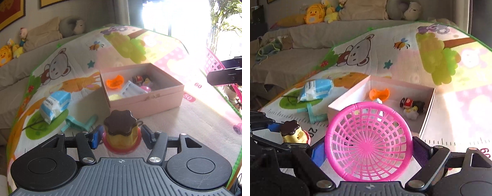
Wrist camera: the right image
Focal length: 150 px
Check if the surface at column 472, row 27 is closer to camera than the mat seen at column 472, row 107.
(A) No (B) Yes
(A) No
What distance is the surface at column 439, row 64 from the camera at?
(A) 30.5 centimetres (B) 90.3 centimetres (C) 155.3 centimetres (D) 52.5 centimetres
(D) 52.5 centimetres
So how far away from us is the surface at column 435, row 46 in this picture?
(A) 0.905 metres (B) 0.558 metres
(B) 0.558 metres
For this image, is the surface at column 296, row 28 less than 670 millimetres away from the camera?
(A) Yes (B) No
(B) No
